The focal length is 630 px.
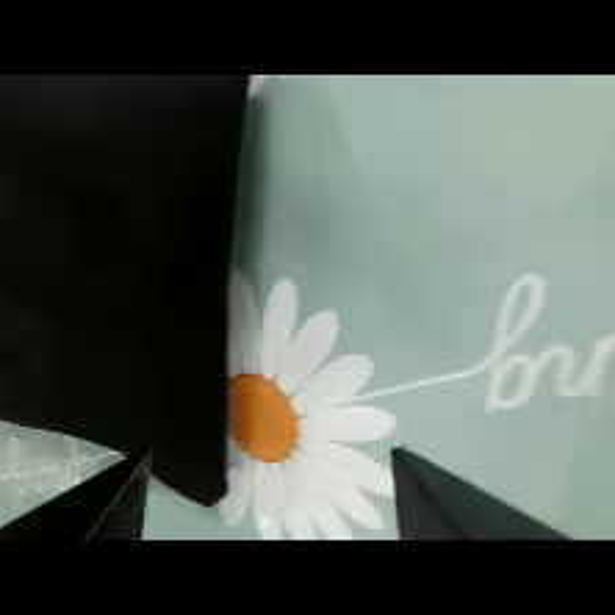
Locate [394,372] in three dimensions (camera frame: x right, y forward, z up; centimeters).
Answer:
(3.1, 22.7, -2.3)

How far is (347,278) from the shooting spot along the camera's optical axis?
228 millimetres

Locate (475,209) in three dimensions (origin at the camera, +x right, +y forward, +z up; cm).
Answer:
(5.0, 19.8, 3.0)

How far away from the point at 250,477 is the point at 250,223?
0.381ft

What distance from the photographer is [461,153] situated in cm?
19.6

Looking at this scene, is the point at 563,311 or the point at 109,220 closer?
the point at 563,311

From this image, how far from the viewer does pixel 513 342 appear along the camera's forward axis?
0.659 ft

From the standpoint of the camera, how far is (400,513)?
18.6 cm

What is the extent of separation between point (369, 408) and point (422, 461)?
5.6 cm

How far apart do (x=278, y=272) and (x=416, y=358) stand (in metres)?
0.063

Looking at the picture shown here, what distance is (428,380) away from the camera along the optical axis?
8.69 inches

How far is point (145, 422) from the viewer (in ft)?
0.980

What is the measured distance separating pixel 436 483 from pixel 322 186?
0.110m

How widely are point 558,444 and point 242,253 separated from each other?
0.133m

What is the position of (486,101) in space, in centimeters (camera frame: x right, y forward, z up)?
(5.1, 18.8, 5.9)

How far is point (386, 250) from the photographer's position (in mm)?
217

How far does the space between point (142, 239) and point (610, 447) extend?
19.0cm

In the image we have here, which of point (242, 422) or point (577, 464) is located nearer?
point (577, 464)

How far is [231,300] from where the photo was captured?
0.867 ft

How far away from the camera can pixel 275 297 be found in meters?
0.249
